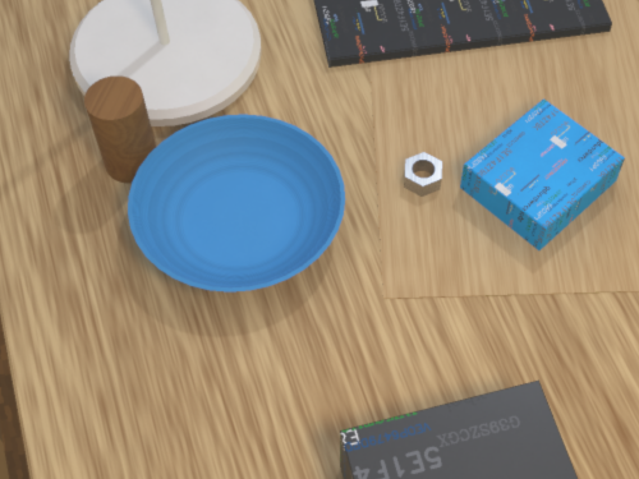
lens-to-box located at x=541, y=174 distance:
27.6 inches
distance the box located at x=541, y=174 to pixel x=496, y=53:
5.6 inches
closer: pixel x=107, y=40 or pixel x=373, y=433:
pixel x=373, y=433
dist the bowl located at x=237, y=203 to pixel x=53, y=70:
7.5 inches
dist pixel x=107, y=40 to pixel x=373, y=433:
15.2 inches
